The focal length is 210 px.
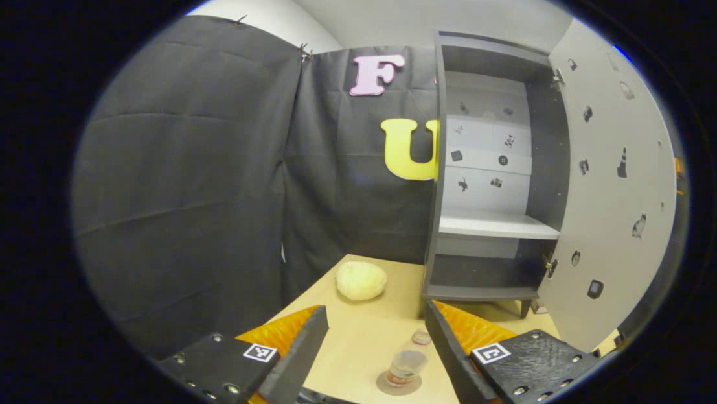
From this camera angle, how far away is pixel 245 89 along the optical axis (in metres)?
0.727

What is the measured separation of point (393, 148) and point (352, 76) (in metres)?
0.593

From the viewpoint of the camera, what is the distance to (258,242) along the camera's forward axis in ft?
2.867

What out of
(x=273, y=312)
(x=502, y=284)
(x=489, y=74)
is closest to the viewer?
(x=502, y=284)

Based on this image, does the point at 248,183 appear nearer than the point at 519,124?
No

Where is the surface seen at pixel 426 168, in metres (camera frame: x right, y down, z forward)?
(0.281, -0.158, 0.818)

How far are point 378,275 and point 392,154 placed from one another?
0.567 meters

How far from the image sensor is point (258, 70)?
75.8 cm

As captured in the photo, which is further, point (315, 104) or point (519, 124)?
point (315, 104)

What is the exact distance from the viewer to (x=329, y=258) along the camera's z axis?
103.6 cm

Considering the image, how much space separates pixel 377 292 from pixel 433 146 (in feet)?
2.280

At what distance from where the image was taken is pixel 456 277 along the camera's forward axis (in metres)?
0.524

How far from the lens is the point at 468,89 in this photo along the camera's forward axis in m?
0.607

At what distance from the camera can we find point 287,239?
3.430 feet

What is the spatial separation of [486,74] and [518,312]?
3.308 feet

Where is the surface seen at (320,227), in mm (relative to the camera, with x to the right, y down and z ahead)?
(-190, 147, 1021)

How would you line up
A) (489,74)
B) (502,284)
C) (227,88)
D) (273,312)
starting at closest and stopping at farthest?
(502,284) < (489,74) < (227,88) < (273,312)

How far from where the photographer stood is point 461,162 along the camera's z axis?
65.9 centimetres

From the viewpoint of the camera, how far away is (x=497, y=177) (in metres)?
0.618

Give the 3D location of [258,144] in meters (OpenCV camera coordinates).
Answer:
(-0.475, -0.301, 0.859)

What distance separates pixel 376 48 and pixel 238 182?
1.202m

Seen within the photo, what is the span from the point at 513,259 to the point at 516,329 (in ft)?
1.023

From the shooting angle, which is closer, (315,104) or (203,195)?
(203,195)
